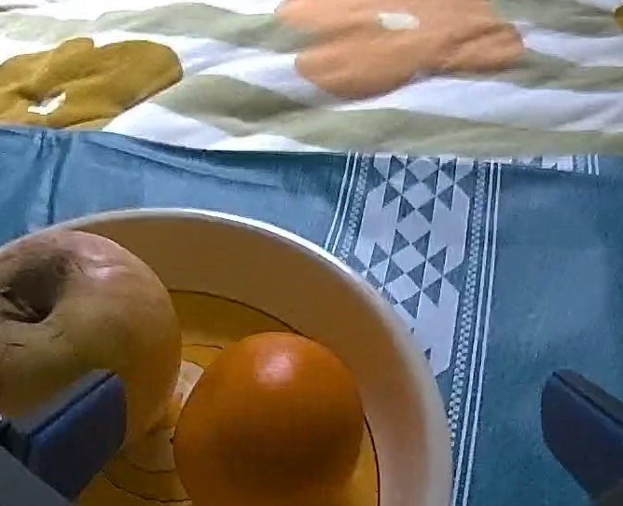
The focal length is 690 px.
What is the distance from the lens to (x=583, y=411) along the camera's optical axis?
11.3 centimetres

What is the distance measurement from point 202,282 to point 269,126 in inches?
17.47

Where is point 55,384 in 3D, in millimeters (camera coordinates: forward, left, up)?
(181, 71, -37)

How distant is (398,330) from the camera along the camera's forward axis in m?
0.219

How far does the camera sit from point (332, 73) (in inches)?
28.51

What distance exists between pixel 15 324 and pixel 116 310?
32 mm

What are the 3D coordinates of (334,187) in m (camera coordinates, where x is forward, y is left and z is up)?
(0.318, -0.010, 0.030)

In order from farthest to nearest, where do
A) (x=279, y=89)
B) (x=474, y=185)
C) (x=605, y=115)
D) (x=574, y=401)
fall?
(x=279, y=89)
(x=605, y=115)
(x=474, y=185)
(x=574, y=401)

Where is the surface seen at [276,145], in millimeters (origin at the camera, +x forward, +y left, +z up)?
(667, 34, 103)

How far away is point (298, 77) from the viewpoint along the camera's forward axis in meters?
0.723

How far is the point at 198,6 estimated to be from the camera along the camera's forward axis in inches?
32.93

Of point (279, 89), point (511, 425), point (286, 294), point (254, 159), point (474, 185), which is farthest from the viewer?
point (279, 89)

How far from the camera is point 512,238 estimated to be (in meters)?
0.283

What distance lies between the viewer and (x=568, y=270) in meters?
0.266

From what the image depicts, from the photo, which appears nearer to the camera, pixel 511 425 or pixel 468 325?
pixel 511 425

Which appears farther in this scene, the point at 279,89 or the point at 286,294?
the point at 279,89

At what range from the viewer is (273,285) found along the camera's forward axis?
0.254 metres

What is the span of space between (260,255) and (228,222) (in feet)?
0.057

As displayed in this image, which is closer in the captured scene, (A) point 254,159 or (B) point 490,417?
(B) point 490,417

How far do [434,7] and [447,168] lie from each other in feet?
1.839

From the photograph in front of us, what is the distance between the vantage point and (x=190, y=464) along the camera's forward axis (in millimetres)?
183

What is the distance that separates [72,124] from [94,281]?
1.839 feet

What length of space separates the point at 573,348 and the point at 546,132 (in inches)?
17.46
